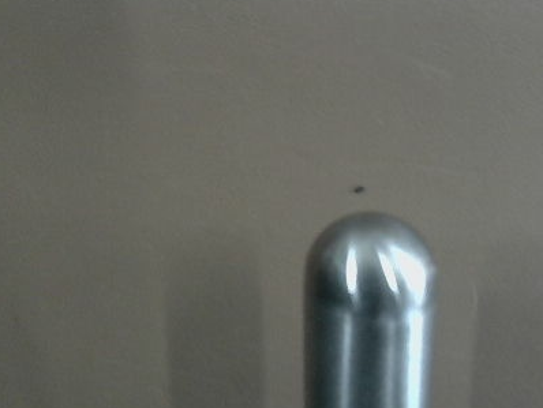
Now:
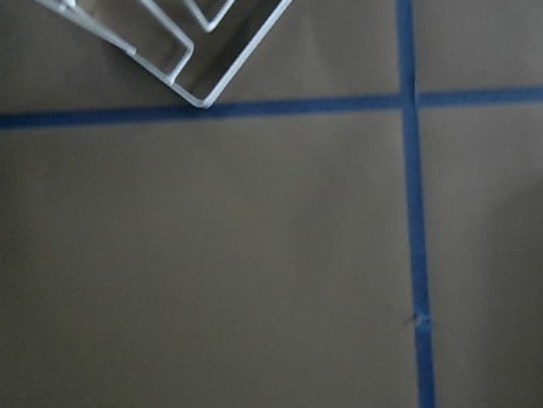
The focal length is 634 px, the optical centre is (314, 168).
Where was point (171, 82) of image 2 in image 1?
out of view
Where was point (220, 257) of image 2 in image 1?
out of view
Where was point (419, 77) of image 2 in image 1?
out of view
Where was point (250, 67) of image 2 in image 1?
out of view
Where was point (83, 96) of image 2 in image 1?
out of view
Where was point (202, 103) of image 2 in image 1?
out of view
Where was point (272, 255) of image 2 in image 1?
out of view
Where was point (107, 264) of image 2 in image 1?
out of view
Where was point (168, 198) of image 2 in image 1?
out of view
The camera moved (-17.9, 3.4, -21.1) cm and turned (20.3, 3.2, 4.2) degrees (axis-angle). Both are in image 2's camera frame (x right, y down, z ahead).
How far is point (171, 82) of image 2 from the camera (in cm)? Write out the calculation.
In image 1: out of view, so can't triangulate
Depth by eye ≈ 38.1 cm
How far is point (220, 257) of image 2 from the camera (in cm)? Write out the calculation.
In image 1: out of view, so can't triangulate
Depth by eye ≈ 38.4 cm
